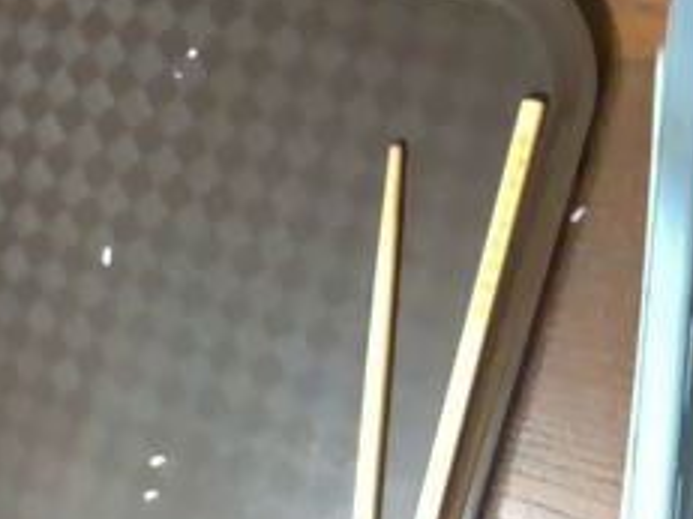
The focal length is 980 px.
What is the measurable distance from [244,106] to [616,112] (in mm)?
133

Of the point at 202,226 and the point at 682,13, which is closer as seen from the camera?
the point at 682,13

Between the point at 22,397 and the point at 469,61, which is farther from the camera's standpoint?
the point at 22,397

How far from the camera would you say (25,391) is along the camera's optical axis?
0.386m

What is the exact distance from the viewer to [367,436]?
0.335m

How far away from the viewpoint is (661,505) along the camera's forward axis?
212 millimetres

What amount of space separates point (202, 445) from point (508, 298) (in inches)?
4.95

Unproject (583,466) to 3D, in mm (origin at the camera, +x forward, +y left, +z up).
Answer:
(314, -78, -68)

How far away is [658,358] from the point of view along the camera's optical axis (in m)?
0.212

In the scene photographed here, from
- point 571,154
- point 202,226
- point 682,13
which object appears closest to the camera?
point 682,13

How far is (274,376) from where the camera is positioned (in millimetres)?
349

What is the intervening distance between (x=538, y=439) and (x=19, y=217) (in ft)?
0.717

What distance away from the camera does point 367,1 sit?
1.128ft

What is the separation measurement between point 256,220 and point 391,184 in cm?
5.3

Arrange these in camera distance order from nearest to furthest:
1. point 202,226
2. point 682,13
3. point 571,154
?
point 682,13 < point 571,154 < point 202,226

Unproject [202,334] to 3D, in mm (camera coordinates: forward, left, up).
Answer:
(360, 52, -28)

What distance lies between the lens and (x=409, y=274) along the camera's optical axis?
0.334 metres

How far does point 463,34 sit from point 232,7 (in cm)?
8.8

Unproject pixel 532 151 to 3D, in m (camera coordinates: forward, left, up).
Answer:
(0.319, -0.062, 0.035)

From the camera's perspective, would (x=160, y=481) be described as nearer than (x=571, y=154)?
No

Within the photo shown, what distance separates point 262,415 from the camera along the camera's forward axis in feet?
1.150

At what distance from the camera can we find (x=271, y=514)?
0.348 m

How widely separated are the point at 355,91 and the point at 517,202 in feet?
0.231
